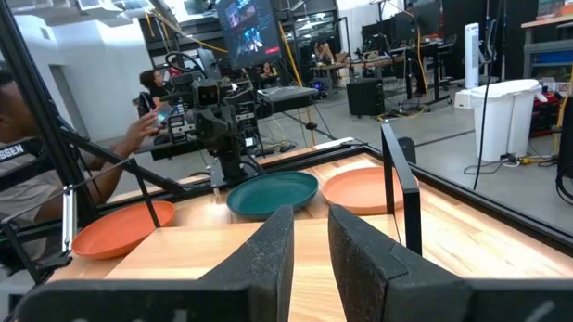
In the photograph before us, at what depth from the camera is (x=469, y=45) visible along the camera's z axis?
367.2cm

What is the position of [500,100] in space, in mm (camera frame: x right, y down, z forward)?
(1764, -497, 2463)

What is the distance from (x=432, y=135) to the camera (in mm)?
3466

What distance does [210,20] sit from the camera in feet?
15.087

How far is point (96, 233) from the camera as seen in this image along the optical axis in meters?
0.622

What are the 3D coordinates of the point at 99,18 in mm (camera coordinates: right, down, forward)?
(-2764, -2113, 4407)

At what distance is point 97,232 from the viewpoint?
625mm

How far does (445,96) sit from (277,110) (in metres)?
4.441

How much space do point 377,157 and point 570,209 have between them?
1.867m

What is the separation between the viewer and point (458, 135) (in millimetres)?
3377

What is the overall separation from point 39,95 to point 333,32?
4885 millimetres

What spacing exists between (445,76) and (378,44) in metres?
1.087

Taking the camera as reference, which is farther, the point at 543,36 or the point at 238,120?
the point at 543,36

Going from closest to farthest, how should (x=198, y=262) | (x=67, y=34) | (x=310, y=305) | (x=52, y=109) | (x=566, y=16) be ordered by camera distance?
(x=310, y=305) < (x=198, y=262) < (x=52, y=109) < (x=566, y=16) < (x=67, y=34)

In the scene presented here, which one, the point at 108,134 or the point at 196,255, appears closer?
the point at 196,255

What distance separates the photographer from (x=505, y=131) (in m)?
2.532

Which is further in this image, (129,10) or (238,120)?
(129,10)

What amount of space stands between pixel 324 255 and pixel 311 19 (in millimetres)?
5026

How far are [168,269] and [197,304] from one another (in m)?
0.405

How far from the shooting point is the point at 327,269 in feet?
1.139

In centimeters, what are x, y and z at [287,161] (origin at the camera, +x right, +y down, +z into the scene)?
(0.4, 0.3, 83.8)

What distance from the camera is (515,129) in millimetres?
2512

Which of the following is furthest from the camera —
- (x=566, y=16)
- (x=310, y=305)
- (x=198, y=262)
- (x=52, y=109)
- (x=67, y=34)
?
(x=67, y=34)
